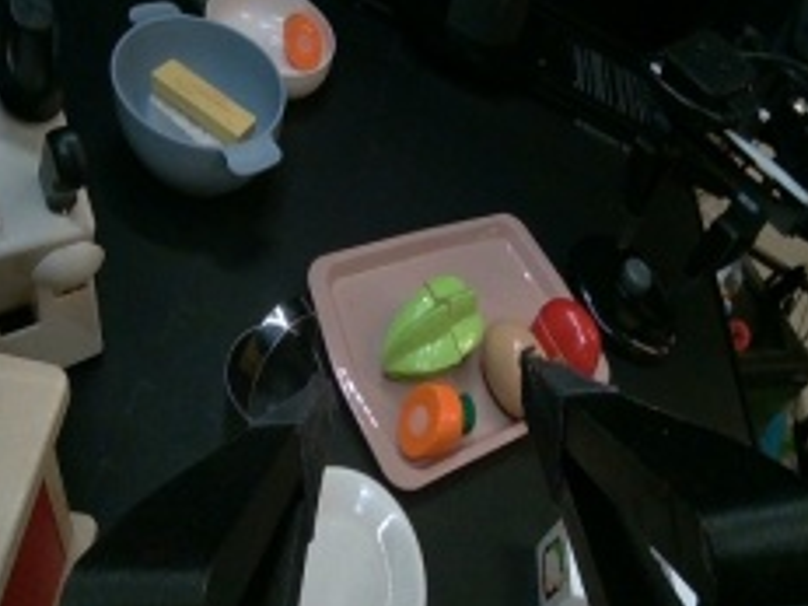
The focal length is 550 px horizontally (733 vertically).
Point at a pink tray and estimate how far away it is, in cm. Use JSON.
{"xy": [348, 295], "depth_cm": 45.5}
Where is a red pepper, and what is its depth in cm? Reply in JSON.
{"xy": [571, 334], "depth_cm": 44.9}
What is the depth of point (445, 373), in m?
0.43
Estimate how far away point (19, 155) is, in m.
0.30
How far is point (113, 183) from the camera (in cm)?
44.0
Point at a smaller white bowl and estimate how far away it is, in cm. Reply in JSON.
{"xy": [278, 36], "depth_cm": 59.6}
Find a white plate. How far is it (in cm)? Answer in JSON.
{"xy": [362, 569], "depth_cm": 33.5}
